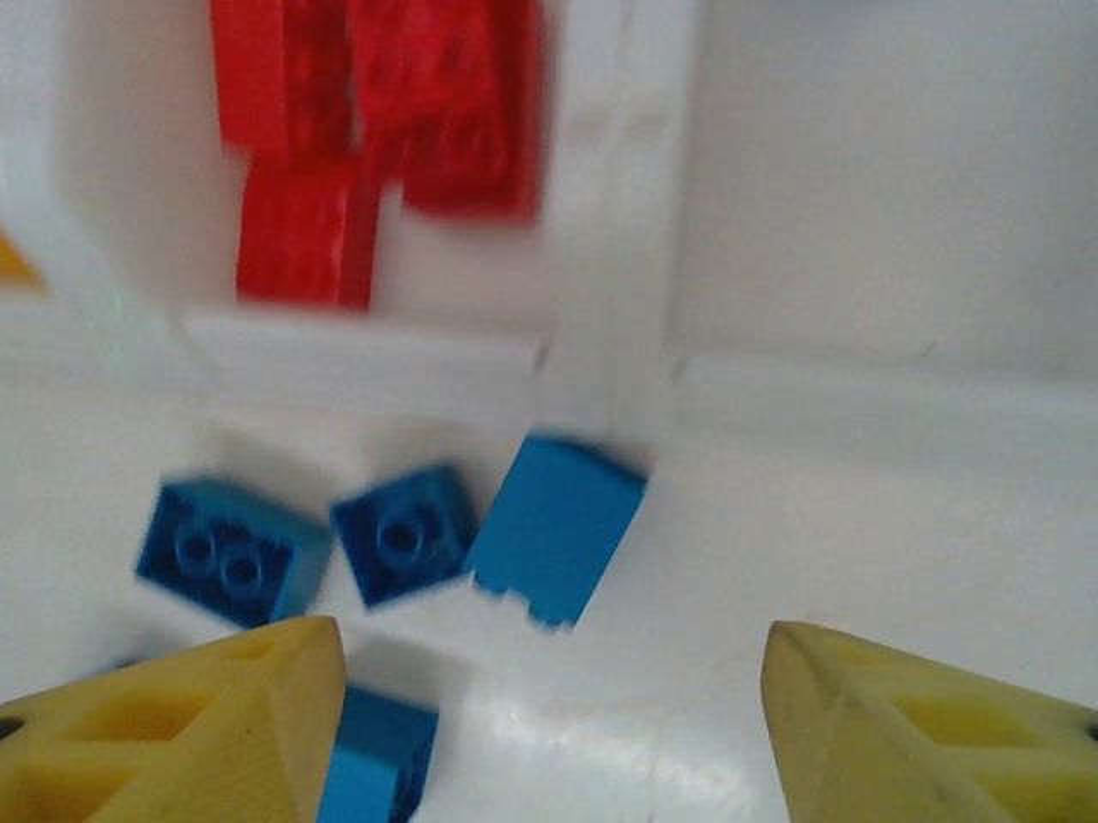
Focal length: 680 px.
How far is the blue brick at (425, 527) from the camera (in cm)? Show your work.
True size ≈ 3.6 cm
Edge pixels: (348, 557), (472, 510)
Size in pixels = √((472 - 348)² + (557 - 510)²) = 133 px
Depth = focal length × true size / size in pixels = 680 × 3.6 / 133 = 18.4 cm
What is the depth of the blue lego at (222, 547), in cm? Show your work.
True size ≈ 5.2 cm
Edge pixels: (153, 514), (316, 591)
Size in pixels = √((316 - 153)² + (591 - 514)²) = 180 px
Depth = focal length × true size / size in pixels = 680 × 5.2 / 180 = 19.6 cm
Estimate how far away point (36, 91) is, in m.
0.131
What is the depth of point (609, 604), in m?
0.192
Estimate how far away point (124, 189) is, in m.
0.149
